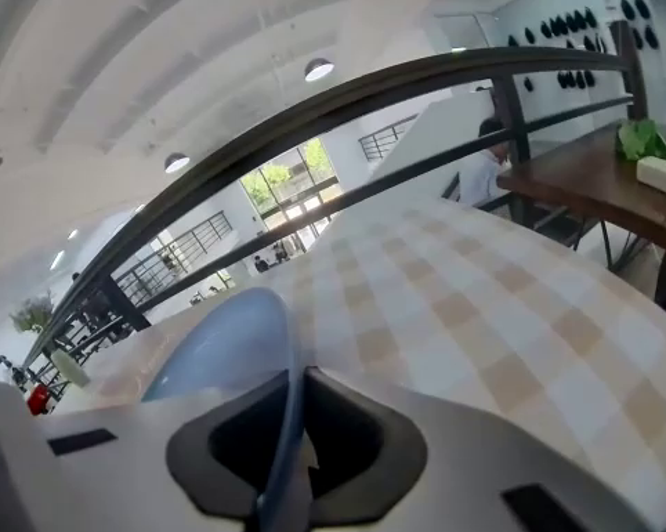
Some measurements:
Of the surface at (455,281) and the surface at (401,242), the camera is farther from the surface at (401,242).
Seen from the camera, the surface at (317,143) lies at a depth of twenty-three feet.
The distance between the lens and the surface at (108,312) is eight feet.
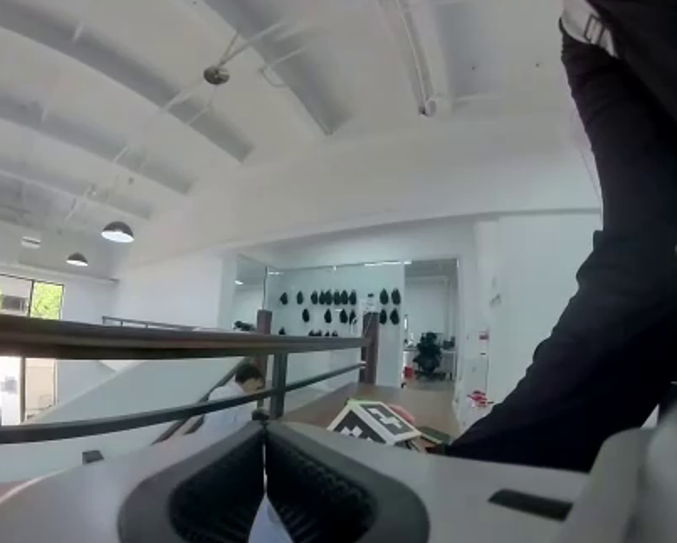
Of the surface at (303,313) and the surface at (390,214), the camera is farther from the surface at (303,313).
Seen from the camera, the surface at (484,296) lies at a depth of eleven feet.
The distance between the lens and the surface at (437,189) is nine feet.
